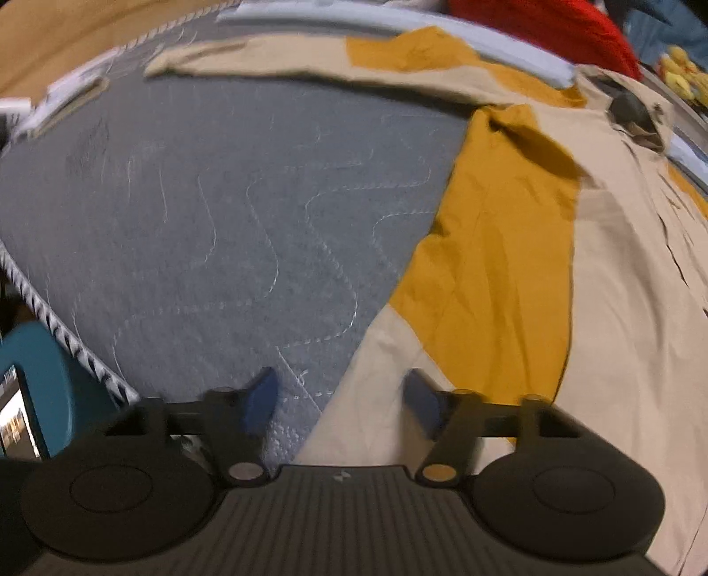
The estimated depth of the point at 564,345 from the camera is 7.0 inches.
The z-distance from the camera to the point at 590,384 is 6.4 inches.
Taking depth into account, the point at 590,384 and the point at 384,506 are 7.4 inches apart.
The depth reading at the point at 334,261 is 8.2 inches.
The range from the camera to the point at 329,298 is 7.7 inches.
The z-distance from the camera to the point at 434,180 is 10.1 inches.
